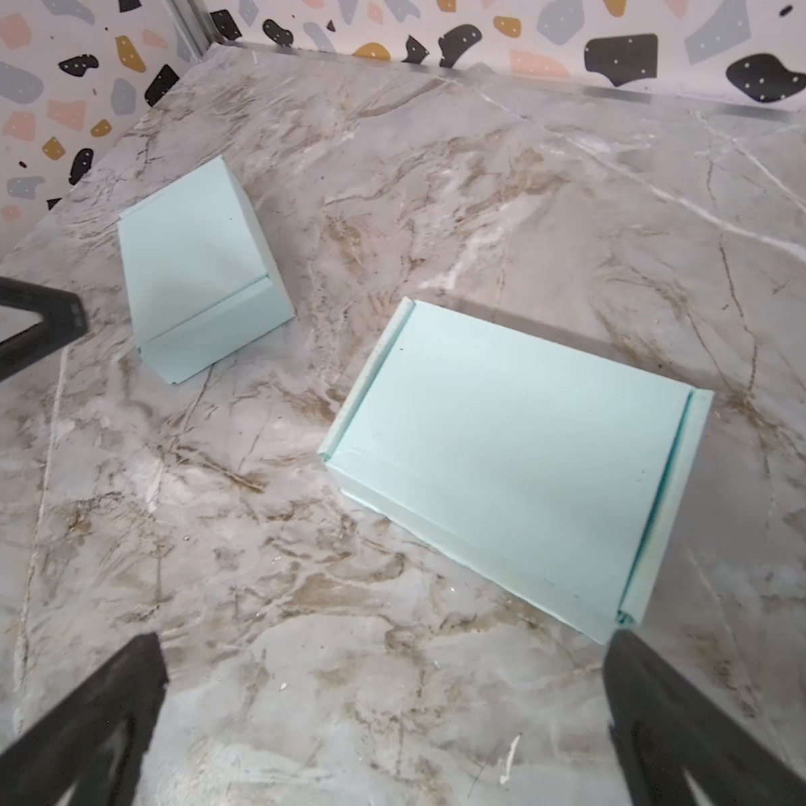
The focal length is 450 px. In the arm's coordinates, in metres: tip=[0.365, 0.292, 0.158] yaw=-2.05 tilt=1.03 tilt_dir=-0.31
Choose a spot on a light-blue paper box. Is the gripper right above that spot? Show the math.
Light-blue paper box: pixel (203, 281)
Spot straight below the gripper: (458, 671)
Gap right in the image ≈ -0.151 m
Gap up in the image ≈ 0.224 m
Image right, in the arm's axes = (cos(yaw), sin(yaw)) = (cos(-2.05), sin(-2.05)) = (-0.461, -0.887)
Image up, in the arm's axes = (-sin(yaw), cos(yaw)) = (0.887, -0.461)
Move = gap right * image right + gap up * image up = -0.151 * (-0.461, -0.887) + 0.224 * (0.887, -0.461) = (0.268, 0.031) m
Target = tip + move = (0.365, 0.292) + (0.268, 0.031) = (0.633, 0.323) m
Distance to move = sqrt(0.268^2 + 0.031^2) = 0.270 m
Lined up (within 0.02 m)? 0.270 >= 0.02, so no
